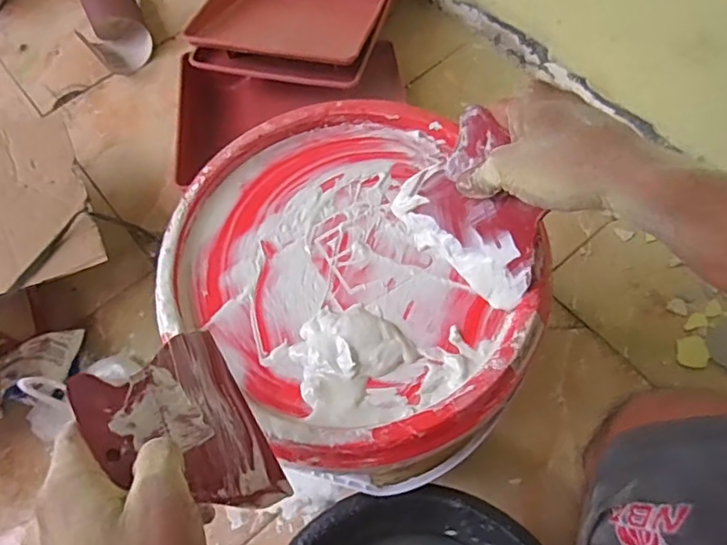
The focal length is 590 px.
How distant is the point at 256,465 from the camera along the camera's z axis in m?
0.377

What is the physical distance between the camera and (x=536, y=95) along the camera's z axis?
36.6cm

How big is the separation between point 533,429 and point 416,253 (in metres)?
0.402

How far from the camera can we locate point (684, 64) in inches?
29.80

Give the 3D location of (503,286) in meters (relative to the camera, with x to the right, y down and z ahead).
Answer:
(0.104, 0.010, 0.437)

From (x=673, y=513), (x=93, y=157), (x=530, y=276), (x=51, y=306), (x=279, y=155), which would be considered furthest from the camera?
(x=93, y=157)

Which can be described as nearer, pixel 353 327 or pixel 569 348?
pixel 353 327

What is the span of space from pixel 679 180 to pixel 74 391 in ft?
1.144

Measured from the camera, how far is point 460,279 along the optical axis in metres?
0.459

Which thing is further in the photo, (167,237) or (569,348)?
(569,348)

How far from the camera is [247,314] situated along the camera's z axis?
0.464m

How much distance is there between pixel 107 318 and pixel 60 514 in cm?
65.4

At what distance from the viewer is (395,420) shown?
1.358ft

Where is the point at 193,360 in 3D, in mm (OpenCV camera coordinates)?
(-114, 59, 396)

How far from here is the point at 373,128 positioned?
53.1cm

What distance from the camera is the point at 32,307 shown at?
0.846 m

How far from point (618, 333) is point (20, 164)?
0.855 m

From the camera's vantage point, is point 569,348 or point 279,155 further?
point 569,348

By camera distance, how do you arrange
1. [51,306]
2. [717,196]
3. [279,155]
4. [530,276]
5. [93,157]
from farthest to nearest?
[93,157]
[51,306]
[279,155]
[530,276]
[717,196]

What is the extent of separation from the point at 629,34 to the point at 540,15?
161 mm

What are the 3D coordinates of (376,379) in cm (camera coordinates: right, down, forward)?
(0.9, 7.8, 43.2)

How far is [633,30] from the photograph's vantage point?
0.778 metres

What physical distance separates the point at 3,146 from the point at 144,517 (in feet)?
2.516
